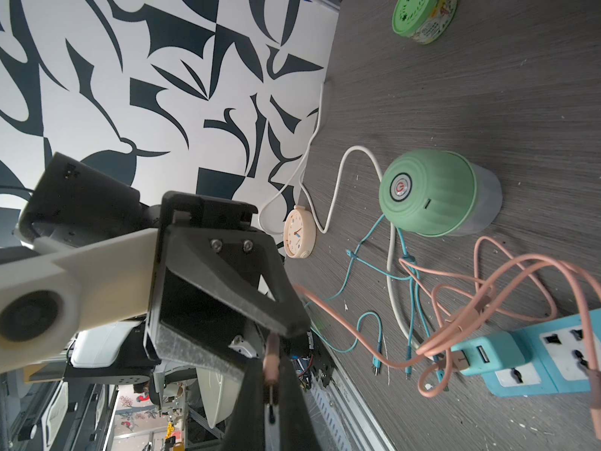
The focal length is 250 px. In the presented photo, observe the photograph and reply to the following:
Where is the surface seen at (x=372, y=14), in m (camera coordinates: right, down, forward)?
(0.145, -0.403, 0.531)

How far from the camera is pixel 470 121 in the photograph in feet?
1.091

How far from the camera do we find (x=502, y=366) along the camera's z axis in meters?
0.215

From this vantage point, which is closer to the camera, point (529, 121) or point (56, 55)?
point (529, 121)

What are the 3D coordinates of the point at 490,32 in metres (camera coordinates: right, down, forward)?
(0.228, -0.218, 0.322)

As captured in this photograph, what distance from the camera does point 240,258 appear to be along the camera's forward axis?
0.147 meters

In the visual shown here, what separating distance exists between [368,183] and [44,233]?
45.6 centimetres

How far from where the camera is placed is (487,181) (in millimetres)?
277

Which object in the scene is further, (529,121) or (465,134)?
(465,134)

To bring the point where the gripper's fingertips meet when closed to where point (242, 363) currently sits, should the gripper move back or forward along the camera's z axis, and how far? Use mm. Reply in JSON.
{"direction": "forward", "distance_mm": 25}

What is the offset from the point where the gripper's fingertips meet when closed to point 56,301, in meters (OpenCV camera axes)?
(-0.100, -0.021, 0.007)

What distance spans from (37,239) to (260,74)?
0.647m

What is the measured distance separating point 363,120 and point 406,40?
136 mm

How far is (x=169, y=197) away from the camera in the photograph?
141 millimetres

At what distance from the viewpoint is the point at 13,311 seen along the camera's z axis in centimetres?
8.9

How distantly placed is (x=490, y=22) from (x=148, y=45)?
644mm

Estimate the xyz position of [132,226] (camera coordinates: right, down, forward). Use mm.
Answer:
(-127, 1, 182)

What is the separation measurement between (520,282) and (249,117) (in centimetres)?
65.2

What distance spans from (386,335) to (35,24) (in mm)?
870

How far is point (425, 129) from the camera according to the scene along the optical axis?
0.391 m

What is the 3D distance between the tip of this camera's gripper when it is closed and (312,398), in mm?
591

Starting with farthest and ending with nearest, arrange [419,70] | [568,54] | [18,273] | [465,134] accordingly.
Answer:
[419,70]
[465,134]
[568,54]
[18,273]

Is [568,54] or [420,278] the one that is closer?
[568,54]

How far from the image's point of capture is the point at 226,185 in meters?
0.730

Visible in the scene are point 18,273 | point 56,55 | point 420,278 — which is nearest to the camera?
point 18,273

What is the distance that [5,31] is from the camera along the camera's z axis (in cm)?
46.2

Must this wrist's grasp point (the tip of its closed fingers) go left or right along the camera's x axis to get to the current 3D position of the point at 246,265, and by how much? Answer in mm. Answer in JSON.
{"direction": "left", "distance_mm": 27}
